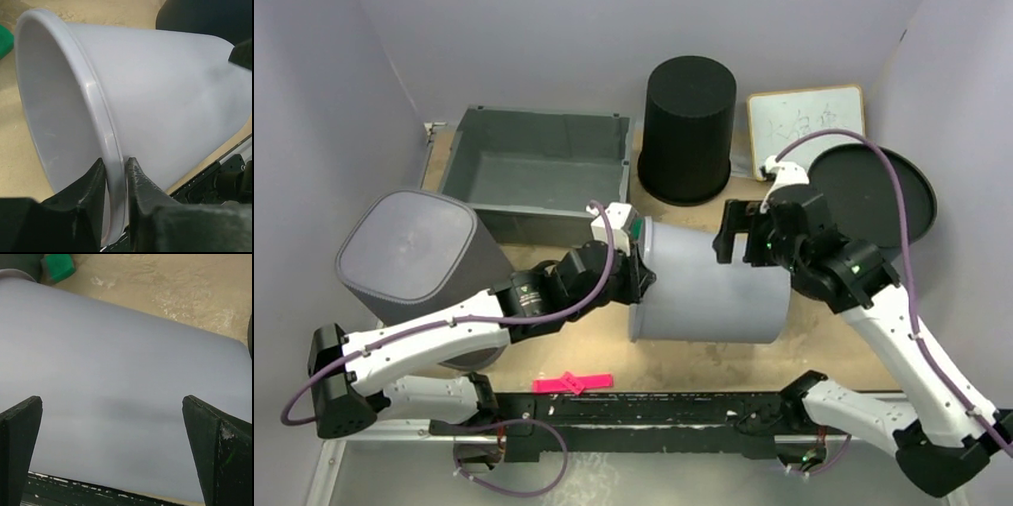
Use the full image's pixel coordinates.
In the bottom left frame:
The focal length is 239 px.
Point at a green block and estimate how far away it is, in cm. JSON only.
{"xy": [58, 264], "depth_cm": 40.7}
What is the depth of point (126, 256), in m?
0.402
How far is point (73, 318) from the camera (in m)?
0.218
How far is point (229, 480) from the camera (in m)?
0.091
